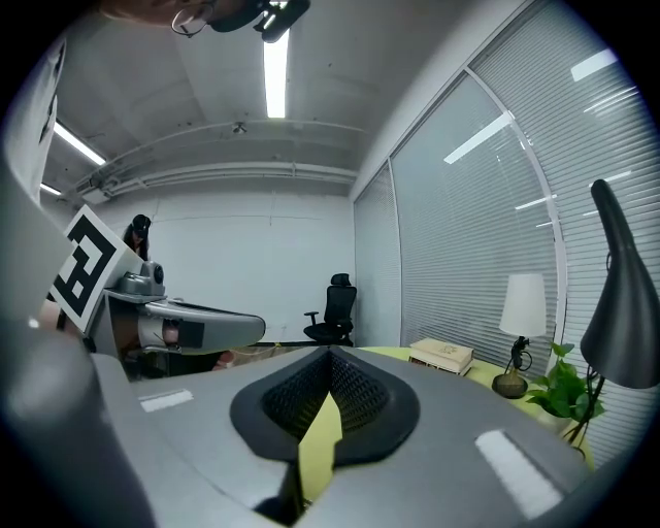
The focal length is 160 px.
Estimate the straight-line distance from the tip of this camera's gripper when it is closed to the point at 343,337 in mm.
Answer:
1929

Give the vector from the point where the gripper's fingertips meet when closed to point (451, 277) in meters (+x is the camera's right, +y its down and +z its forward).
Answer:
(0.748, 0.014, 0.702)

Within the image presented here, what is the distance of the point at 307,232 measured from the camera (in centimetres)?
254.5

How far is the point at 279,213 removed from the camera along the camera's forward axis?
2.497 metres

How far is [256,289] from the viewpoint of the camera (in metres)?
2.334

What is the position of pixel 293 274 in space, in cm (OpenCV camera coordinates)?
(-58.2, 12.6, 244.8)

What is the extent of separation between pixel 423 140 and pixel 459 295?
1186 millimetres

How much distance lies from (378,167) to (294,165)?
1206 millimetres

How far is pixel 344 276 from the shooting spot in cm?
224.3

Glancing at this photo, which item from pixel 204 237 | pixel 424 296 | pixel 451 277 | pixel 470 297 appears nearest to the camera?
pixel 470 297

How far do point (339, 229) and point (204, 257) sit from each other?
7.758 feet

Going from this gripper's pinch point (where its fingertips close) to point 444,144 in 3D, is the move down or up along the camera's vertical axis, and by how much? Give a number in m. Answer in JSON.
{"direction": "up", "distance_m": 0.881}

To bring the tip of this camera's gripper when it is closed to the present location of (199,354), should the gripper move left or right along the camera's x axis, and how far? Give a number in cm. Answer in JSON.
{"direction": "left", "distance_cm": 9.2}

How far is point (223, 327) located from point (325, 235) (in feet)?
8.357

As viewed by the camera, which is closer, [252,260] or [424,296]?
[424,296]

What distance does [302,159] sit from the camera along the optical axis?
94.71 inches

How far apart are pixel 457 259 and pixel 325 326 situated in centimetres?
182.3

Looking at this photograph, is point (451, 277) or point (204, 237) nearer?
point (451, 277)

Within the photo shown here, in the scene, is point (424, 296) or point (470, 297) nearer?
point (470, 297)

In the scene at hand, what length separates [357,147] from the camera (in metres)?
2.211

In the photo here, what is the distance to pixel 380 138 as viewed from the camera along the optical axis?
1.543 m

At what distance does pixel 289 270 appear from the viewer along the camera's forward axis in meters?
2.442

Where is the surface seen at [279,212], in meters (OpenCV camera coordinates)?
(-0.846, -0.920, 2.499)

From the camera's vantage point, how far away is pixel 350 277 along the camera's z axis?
250.9cm

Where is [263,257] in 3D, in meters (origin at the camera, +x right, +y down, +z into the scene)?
(-1.068, -0.157, 2.392)

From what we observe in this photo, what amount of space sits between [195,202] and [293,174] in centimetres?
191.9

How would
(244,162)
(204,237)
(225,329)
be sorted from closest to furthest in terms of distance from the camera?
1. (225,329)
2. (244,162)
3. (204,237)
